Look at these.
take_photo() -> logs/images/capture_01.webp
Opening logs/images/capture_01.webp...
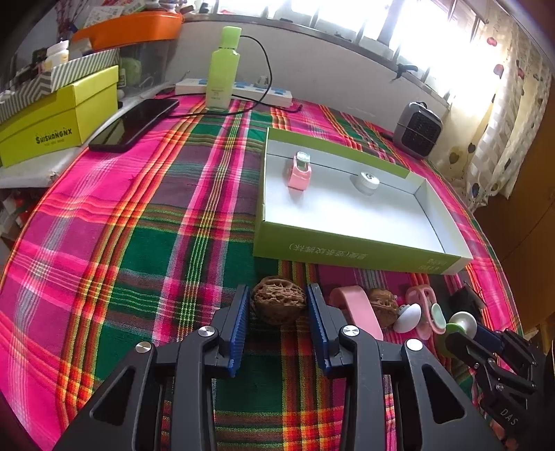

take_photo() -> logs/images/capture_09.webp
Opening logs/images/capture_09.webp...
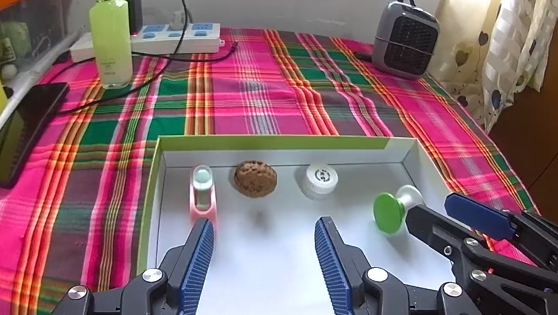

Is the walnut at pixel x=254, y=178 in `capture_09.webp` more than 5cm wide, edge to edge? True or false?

false

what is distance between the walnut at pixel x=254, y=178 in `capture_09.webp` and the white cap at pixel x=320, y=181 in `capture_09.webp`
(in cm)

5.1cm

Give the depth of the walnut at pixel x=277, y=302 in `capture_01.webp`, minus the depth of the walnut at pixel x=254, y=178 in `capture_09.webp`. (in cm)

-8.2cm

